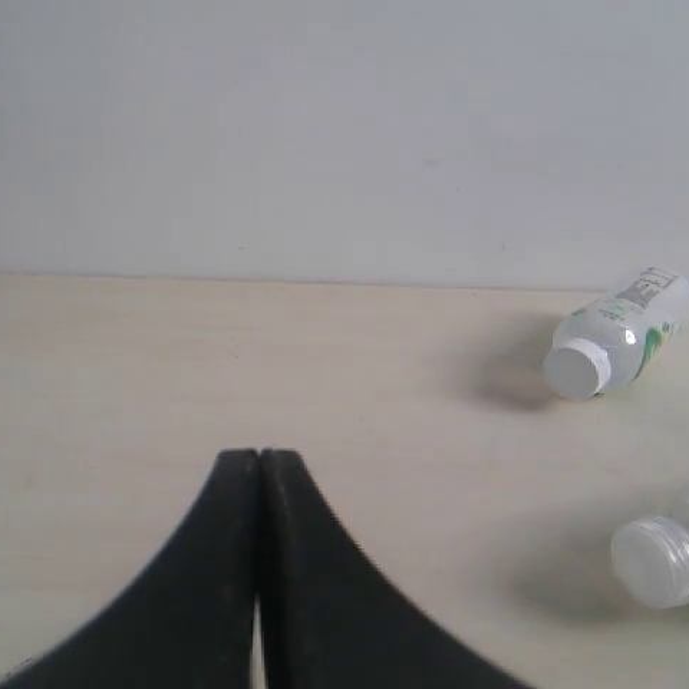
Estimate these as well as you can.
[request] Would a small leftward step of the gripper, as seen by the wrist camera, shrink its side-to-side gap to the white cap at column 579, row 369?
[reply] no
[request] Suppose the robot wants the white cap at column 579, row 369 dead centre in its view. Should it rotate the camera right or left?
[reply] right
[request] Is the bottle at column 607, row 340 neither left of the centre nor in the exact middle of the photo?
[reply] yes
